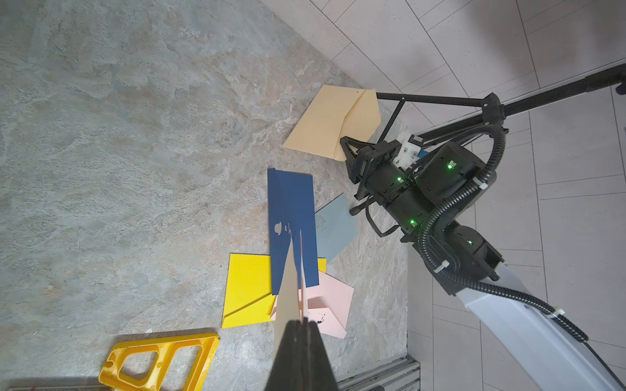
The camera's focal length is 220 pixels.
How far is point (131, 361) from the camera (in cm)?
27.0
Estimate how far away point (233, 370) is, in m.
0.35
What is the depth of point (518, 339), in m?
0.26
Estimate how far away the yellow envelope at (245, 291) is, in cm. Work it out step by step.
Physical span ~ 8.2 cm
Opposite edges: (226, 289), (271, 294)
Span in the image = sqrt((271 - 226)**2 + (294 - 289)**2) = 45 px
Distance from the camera = focal length * physical span / span in the image = 220 * 8.2 / 45 = 40.1 cm
